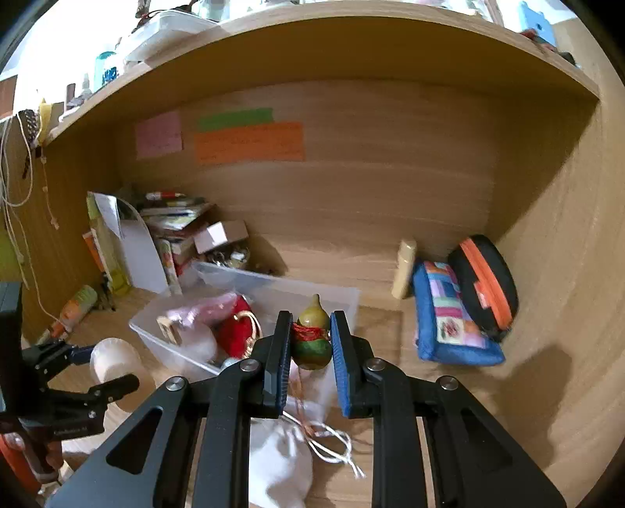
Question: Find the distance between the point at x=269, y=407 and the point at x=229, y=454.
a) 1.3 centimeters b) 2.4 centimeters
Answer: b) 2.4 centimeters

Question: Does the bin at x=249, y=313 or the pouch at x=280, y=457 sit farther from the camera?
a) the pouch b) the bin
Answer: b) the bin

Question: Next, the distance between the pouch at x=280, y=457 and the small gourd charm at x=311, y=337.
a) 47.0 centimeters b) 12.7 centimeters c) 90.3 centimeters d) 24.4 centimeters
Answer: b) 12.7 centimeters

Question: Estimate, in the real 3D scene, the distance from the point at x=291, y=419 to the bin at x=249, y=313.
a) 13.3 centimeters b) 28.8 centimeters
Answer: a) 13.3 centimeters

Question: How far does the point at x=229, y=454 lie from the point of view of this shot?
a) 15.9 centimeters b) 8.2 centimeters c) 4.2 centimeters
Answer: c) 4.2 centimeters

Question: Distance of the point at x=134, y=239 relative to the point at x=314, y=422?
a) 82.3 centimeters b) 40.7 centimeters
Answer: b) 40.7 centimeters

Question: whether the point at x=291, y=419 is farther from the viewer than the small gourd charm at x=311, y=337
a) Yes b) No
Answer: a) Yes

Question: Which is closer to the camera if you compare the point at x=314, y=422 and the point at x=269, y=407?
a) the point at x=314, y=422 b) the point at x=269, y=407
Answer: b) the point at x=269, y=407

